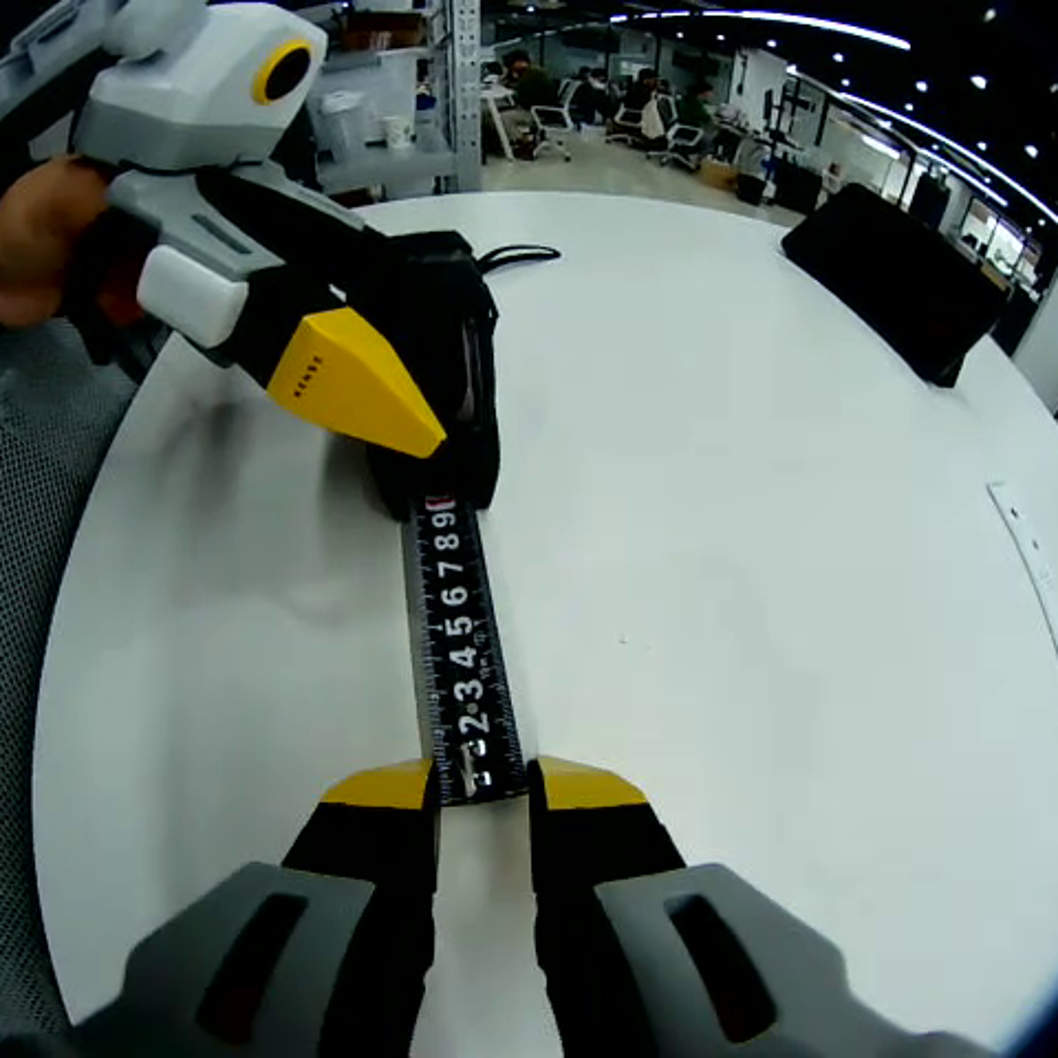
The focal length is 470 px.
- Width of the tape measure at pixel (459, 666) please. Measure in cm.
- Best guess: 2.3 cm.
